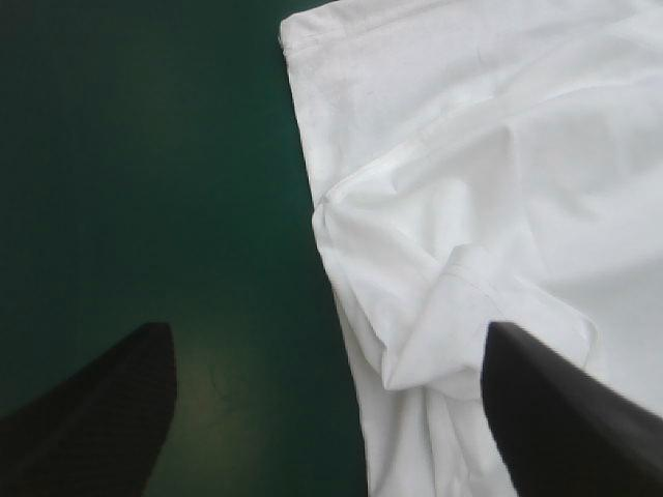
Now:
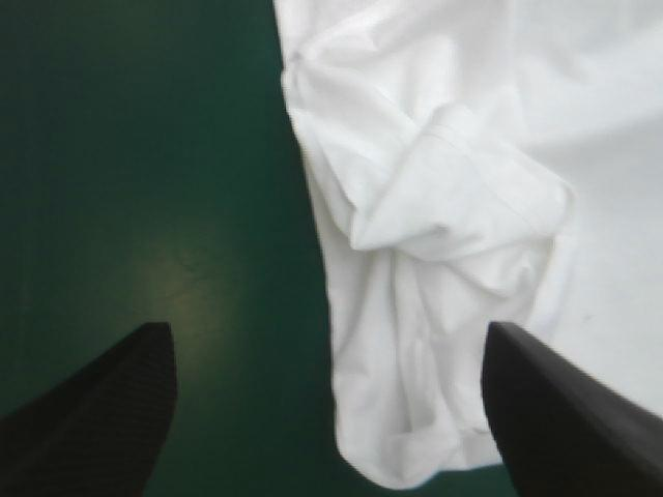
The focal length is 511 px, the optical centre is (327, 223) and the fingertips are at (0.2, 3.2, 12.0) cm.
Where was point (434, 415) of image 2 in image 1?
out of view
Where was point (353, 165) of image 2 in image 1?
[381, 303]
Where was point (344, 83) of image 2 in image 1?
[368, 224]
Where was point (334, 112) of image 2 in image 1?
[360, 251]
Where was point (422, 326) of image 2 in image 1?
[459, 466]
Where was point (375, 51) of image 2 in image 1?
[395, 194]
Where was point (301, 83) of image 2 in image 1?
[329, 224]
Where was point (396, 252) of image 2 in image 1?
[427, 391]
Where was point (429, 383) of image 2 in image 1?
out of view
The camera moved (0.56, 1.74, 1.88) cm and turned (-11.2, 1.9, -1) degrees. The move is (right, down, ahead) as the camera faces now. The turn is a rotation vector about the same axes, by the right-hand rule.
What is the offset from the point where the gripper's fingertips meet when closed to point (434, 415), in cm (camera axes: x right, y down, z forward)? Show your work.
In image 1: out of view, so can't triangulate
Estimated depth ≈ 25.9 cm
Right of the camera = (x − centre x) × depth / focal length = (434 − 327) × 25.9 / 511 = 5.4 cm
Down from the camera = (y − centre y) × depth / focal length = (415 − 223) × 25.9 / 511 = 9.7 cm
From the fingertips = (right, down, depth) − fingertips = (5.4, 9.7, 25.9) − (0.2, 3.2, 12.0) = (5.2, 6.5, 13.9) cm
Between the fingers? no
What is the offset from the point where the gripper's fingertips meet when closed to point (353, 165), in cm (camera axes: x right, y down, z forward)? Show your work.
In image 1: (381, 303)
Lens distortion: small
Corrected for the turn = (381, 303) rotated by (11.2, -1.9, 1) degrees = (363, 203)
Disparity in y = 203 − 165 = 38 px
Pixels from centre = 203 − 223 = -20 px
Depth = (focal length × move down − pixels from centre × move ahead) / disparity = (511 × 1.74 − (-20) × 1.88) / 38 = (889.14 − (-37.6)) / 38 = 926.74 / 38 = 24.4 cm
Right of the camera = (x − centre x) × depth / focal length = (353 − 327) × 24.4 / 511 = 1.2 cm
Down from the camera = (y − centre y) × depth / focal length = (165 − 223) × 24.4 / 511 = -2.8 cm
From the fingertips = (right, down, depth) − fingertips = (1.2, -2.8, 24.4) − (0.2, 3.2, 12.0) = (1.0, -6.0, 12.4) cm
Between the fingers? no
